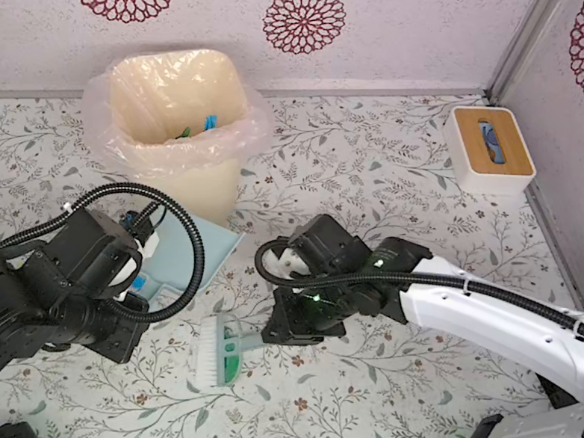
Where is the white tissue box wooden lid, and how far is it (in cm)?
(491, 151), 111.1 cm
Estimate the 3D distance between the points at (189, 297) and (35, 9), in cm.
79.7
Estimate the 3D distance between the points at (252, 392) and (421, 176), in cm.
54.1
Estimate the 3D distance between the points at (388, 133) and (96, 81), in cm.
62.9
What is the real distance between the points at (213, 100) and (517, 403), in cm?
66.2
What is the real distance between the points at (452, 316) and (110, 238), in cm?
33.8
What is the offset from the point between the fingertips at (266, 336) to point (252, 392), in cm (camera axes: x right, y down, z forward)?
-1.8, 9.8, 4.2
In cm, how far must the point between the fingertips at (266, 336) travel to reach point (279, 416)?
13.0
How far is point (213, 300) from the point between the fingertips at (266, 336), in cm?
15.8
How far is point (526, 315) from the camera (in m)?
0.495
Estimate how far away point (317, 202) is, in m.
1.067
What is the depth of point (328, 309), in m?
0.687
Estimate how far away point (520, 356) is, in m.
0.500
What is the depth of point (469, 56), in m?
1.212
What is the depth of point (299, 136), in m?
1.165
